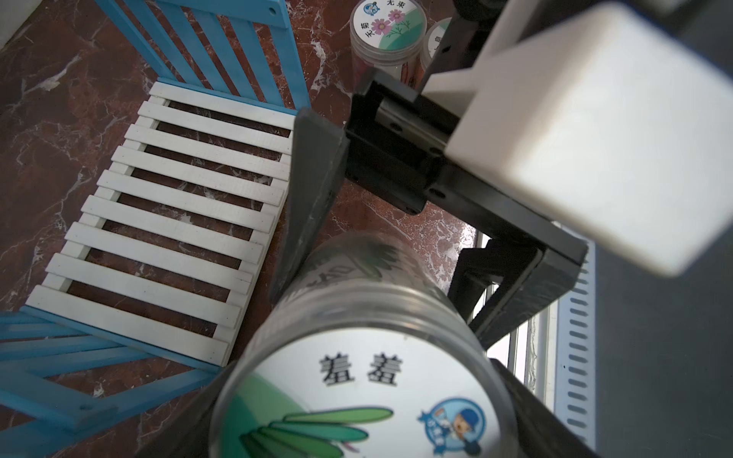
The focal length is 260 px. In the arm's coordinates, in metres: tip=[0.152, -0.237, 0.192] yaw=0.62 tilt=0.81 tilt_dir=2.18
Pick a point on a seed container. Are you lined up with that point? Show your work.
Seed container: at (356, 377)
Where the gripper would land if it went straight down: (365, 373)
Gap right in the picture ~ -0.003 m
Gap up in the picture ~ 0.005 m
Picture right, in the arm's axes = (cos(yaw), sin(yaw)) = (cos(0.62), sin(0.62)) = (0.814, 0.581)
Picture up, in the arm's axes = (-sin(yaw), cos(yaw)) = (-0.581, 0.814)
Move = gap right * picture right + gap up * picture up = -0.003 * (0.814, 0.581) + 0.005 * (-0.581, 0.814) = (-0.005, 0.002) m
Target = tip + move = (0.152, -0.237) + (-0.005, 0.002) = (0.147, -0.235) m
Distance to move = sqrt((-0.005)**2 + 0.002**2) = 0.005 m
Lined up (within 0.02 m)? 0.005 < 0.02, so yes
